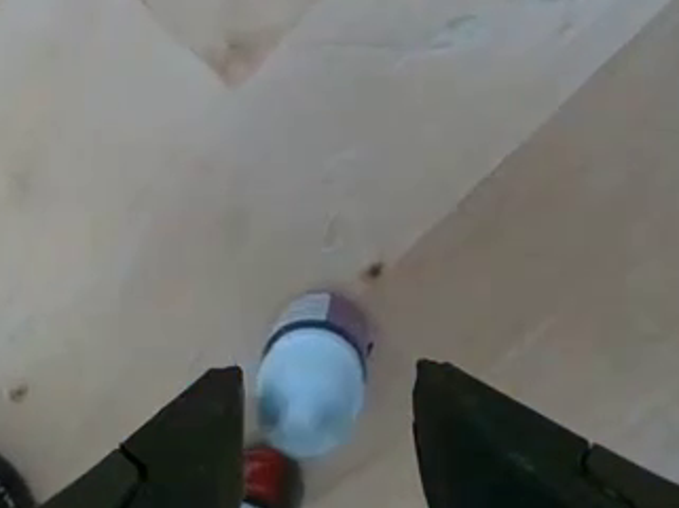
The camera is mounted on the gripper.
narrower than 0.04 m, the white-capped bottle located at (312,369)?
yes
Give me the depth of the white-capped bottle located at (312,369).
around 0.113 m
